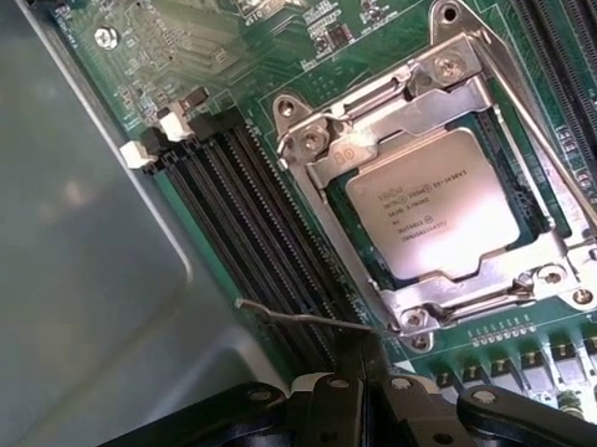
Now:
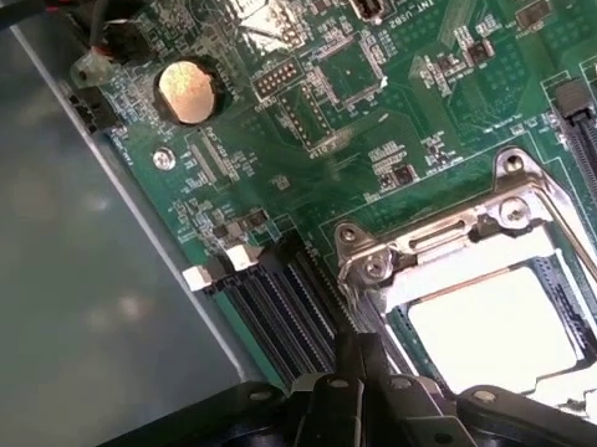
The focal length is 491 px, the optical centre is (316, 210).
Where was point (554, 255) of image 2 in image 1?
[491, 111]
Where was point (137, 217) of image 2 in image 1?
[81, 100]
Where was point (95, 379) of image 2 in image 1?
[15, 234]
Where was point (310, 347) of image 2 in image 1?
[255, 236]
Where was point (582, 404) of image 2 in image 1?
[530, 287]
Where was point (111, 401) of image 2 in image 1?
[32, 258]
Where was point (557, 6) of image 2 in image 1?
out of view
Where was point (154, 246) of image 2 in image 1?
[98, 130]
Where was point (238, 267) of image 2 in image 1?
[171, 138]
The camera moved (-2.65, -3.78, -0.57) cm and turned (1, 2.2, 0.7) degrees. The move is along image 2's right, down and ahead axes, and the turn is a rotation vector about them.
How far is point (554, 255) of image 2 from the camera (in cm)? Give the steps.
Same point in image 1: (491, 111)
Lens distortion: small
Corrected for the turn = (491, 111) rotated by (-1, -2.2, -0.7) degrees = (468, 119)
Disparity in y = 119 − 255 = -136 px
Pixels from centre = 119 − 210 = -91 px
Depth = (focal length × move down − pixels from centre × move ahead) / disparity = (491 × (-3.78) − (-91) × (-0.57)) / (-136) = (-1855.98 − 51.87) / (-136) = -1907.85 / (-136) = 14.0 cm
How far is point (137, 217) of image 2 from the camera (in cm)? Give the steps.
Same point in image 1: (81, 100)
Lens distortion: small
Corrected for the turn = (81, 100) rotated by (-1, -2.2, -0.7) degrees = (57, 110)
Disparity in y = 110 − 217 = -107 px
Pixels from centre = 110 − 210 = -100 px
Depth = (focal length × move down − pixels from centre × move ahead) / disparity = (491 × (-3.78) − (-100) × (-0.57)) / (-107) = (-1855.98 − 57) / (-107) = -1912.98 / (-107) = 17.9 cm
